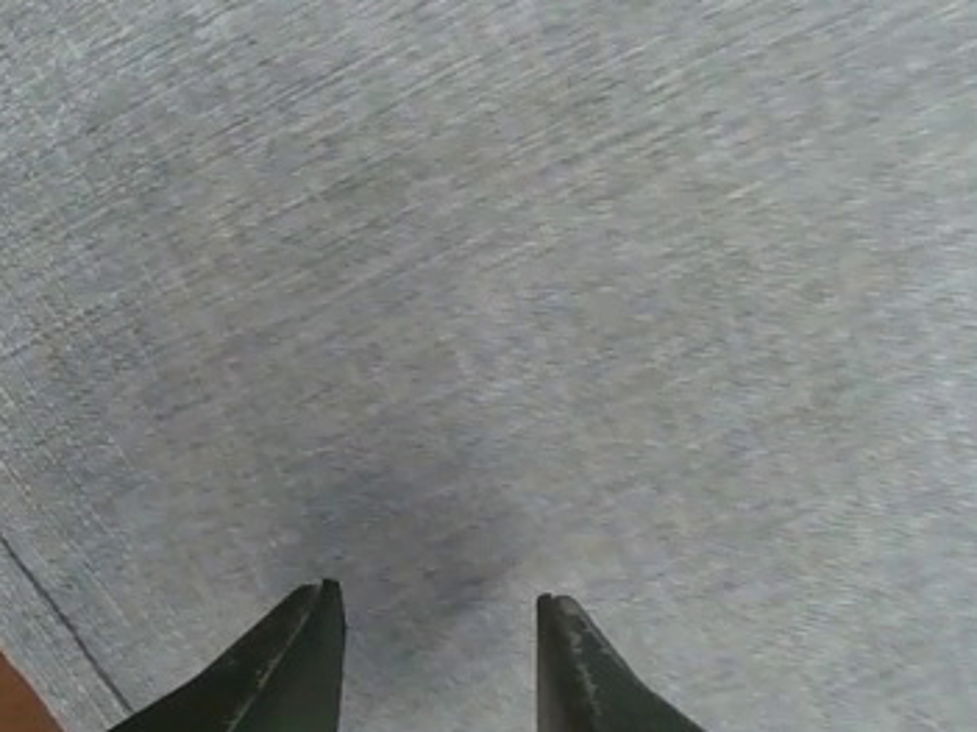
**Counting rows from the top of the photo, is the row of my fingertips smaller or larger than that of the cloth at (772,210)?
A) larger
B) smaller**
A

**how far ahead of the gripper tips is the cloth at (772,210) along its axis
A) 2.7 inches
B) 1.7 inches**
B

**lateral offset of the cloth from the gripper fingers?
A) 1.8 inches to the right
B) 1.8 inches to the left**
A

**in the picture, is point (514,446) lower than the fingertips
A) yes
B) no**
B

